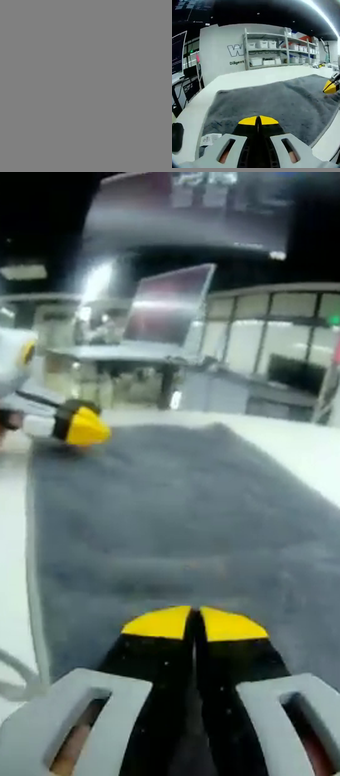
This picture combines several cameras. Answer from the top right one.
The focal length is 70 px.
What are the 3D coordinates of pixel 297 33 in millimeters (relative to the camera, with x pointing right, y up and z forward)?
(2338, 2879, 3009)

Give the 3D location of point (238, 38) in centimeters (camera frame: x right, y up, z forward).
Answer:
(-66.8, 171.8, 240.0)

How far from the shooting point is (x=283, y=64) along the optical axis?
8.434 feet

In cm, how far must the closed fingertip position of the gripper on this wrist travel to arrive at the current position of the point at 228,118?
8.7

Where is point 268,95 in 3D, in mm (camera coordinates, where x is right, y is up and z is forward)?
(46, -42, 262)

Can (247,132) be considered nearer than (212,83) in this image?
Yes

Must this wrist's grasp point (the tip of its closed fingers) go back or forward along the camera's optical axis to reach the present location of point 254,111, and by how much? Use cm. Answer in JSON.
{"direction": "forward", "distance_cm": 6.2}

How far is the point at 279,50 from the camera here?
9.582 ft

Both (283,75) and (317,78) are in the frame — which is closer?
(317,78)

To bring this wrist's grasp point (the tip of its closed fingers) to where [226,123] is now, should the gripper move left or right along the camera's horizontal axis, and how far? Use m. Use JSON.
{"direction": "left", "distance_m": 0.069}

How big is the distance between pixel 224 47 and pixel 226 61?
561 mm

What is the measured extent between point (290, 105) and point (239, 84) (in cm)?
33.0

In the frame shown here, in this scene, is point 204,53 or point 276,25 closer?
point 204,53

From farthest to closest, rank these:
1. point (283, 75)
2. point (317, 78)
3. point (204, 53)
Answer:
point (204, 53)
point (283, 75)
point (317, 78)

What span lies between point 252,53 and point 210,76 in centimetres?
179.7

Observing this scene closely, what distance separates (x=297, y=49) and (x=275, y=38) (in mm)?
1040

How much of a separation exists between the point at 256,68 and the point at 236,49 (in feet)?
3.48

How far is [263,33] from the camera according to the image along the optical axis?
6.631ft

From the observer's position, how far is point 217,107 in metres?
0.20

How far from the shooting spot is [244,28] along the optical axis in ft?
7.64

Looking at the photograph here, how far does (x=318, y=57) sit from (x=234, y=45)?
4839 mm

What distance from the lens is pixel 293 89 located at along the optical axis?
283mm

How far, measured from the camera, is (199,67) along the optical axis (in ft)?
6.30

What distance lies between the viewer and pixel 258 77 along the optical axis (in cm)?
57.1

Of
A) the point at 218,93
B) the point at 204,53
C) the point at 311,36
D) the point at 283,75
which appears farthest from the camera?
the point at 311,36

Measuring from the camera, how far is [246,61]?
2.65 metres

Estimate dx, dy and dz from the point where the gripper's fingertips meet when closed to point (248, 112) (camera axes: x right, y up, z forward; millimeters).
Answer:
(-19, -24, 57)
